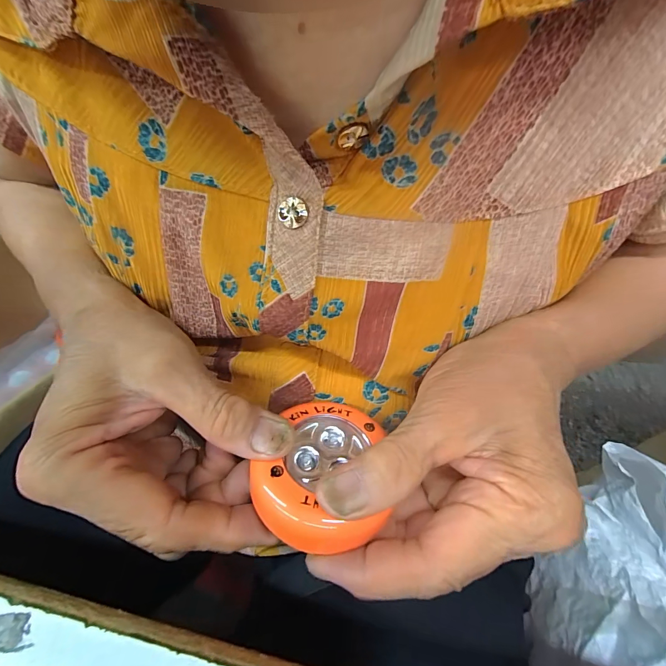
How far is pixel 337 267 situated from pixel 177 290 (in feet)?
0.265

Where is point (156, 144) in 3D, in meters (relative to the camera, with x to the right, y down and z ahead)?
(-0.076, -0.081, 0.149)

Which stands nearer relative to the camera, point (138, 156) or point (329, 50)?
point (329, 50)

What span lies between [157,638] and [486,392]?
0.133m

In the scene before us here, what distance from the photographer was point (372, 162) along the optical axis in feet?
0.439

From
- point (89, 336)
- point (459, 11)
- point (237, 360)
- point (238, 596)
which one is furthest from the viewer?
point (238, 596)

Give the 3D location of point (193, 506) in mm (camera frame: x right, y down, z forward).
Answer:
(-55, 69, 135)

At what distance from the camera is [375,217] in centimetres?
14.0

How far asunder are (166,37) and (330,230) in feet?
0.254

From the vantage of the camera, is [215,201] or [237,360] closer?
[215,201]

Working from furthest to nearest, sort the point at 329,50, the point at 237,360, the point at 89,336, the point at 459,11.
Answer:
1. the point at 237,360
2. the point at 89,336
3. the point at 329,50
4. the point at 459,11

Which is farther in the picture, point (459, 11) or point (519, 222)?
point (519, 222)

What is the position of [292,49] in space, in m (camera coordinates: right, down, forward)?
(-0.014, -0.100, 0.122)

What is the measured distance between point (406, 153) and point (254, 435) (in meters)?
0.128

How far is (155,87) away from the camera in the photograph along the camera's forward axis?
0.138 metres

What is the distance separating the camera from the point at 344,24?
118mm

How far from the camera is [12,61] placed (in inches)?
5.91

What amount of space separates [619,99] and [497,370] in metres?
0.102

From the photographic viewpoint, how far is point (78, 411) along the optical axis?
12.8 cm

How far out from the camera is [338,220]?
14.1 cm

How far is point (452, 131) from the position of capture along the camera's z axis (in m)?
0.129

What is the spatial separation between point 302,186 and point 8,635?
0.170 m

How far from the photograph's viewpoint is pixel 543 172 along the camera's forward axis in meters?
0.131
